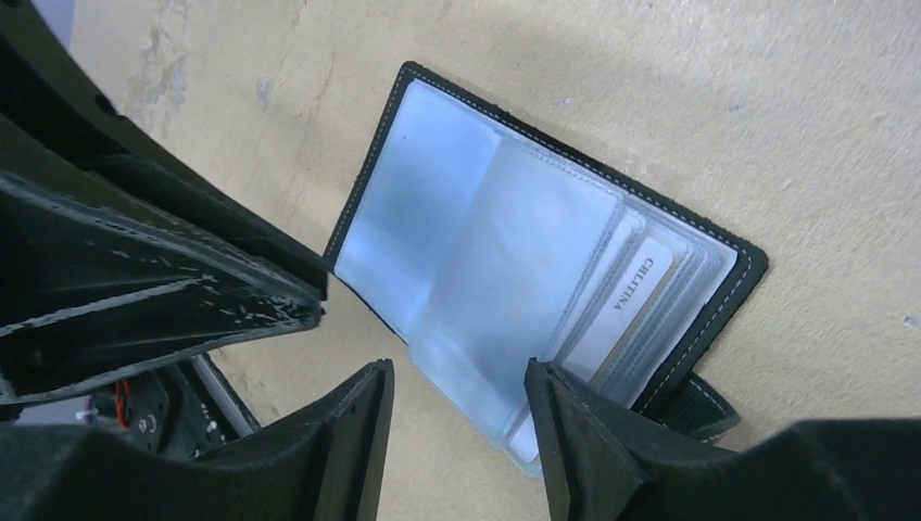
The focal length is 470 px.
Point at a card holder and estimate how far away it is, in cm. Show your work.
Pixel: (516, 255)
Endpoints: (455, 404), (589, 158)
Size in pixels = sqrt((589 - 455)^2 + (404 - 158)^2) = 280 px
Physical size ≈ 10.1 cm
Depth = focal length * physical size / size in pixels = 470 * 10.1 / 280 = 17.0 cm
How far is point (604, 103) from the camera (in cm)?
15.9
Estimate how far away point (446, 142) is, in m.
0.186
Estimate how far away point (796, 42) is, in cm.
12.8
